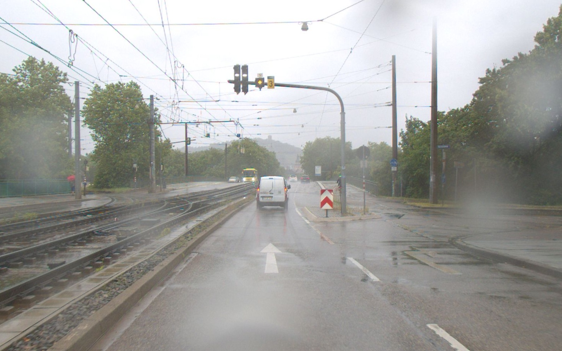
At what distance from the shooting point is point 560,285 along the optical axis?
9.24 metres

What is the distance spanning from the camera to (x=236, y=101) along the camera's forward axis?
26460 millimetres

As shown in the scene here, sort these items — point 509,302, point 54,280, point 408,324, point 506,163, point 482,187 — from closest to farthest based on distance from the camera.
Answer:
point 408,324 < point 509,302 < point 54,280 < point 506,163 < point 482,187

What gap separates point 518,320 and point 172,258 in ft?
20.3

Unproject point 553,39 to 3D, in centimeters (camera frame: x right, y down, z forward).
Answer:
(1776, -849, 4021)

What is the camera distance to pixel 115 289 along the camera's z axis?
24.9 ft

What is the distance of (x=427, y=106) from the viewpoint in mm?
39853

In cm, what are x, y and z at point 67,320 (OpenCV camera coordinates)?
(-209, 135, 597)

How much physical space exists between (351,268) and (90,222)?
10.1m

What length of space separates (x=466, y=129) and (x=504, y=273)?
40.1m

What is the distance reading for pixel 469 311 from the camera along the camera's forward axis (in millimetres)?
7432

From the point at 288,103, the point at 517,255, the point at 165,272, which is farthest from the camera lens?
the point at 288,103

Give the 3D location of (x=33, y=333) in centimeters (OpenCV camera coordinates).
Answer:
(-216, 132, 533)

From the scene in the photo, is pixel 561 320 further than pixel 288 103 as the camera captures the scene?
No

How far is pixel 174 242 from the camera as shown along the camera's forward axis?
1345 centimetres

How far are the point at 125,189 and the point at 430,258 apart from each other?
7105 centimetres

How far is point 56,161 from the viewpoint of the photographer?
6142 centimetres

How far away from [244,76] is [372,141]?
20.2ft

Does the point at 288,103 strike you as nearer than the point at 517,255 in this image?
No

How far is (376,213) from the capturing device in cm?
2719

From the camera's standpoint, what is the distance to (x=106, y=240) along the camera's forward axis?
52.6 ft

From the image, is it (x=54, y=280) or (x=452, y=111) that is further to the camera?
(x=452, y=111)

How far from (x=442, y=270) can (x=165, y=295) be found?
16.5ft
